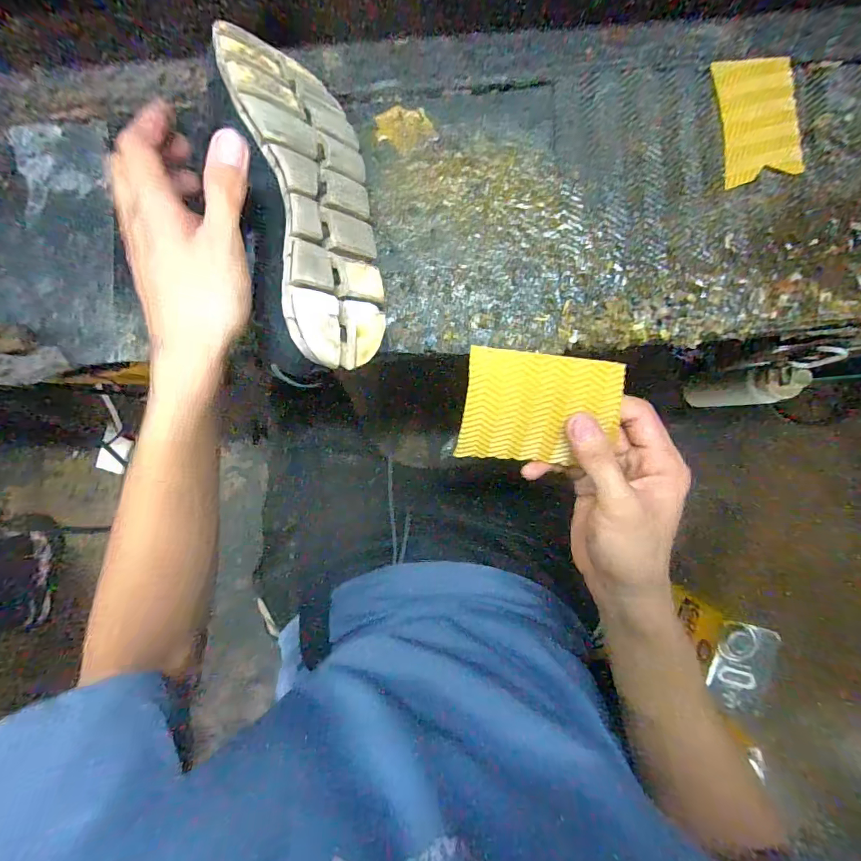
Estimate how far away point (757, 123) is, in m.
0.367
